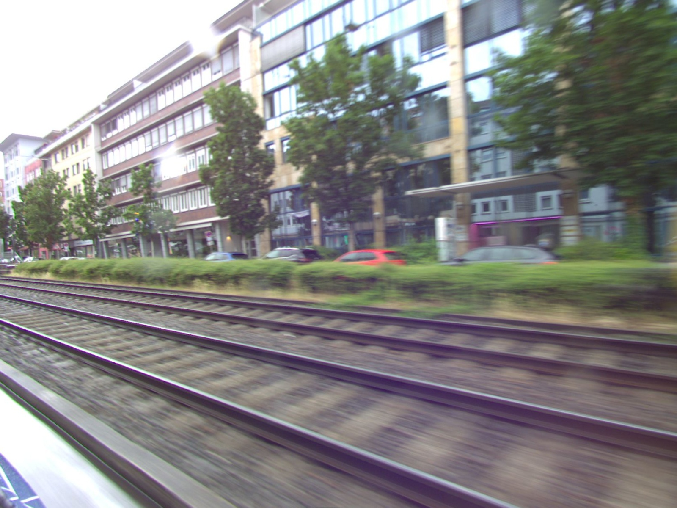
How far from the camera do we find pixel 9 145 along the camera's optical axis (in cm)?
7302

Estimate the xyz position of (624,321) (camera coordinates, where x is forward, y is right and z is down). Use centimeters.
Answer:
(665, 444, 102)

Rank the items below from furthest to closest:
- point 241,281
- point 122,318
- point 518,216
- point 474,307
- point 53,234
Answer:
1. point 53,234
2. point 518,216
3. point 241,281
4. point 122,318
5. point 474,307

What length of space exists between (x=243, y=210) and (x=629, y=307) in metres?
22.4

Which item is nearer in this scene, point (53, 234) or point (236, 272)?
point (236, 272)

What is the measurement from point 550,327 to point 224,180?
21341mm

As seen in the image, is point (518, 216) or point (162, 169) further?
point (162, 169)

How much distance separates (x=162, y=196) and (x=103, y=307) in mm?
30695

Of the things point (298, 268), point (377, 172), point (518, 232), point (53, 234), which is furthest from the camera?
point (53, 234)

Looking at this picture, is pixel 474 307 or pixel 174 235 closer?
pixel 474 307

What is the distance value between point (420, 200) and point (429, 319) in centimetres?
1454

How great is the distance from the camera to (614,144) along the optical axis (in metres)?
14.2

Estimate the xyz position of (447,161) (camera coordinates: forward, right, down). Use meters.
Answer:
(24.32, 6.25, -5.17)

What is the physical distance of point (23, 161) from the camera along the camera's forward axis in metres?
69.2

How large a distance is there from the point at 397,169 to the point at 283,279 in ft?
41.4

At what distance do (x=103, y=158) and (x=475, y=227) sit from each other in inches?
1754

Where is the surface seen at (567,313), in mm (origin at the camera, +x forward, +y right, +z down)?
(7279, 3904, 987)

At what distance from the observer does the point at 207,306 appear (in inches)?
443

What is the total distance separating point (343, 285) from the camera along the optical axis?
10893 mm

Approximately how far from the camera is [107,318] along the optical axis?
9100mm

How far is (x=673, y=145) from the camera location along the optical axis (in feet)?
39.5

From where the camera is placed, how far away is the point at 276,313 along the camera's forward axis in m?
9.66

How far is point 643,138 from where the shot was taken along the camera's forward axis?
12.3m
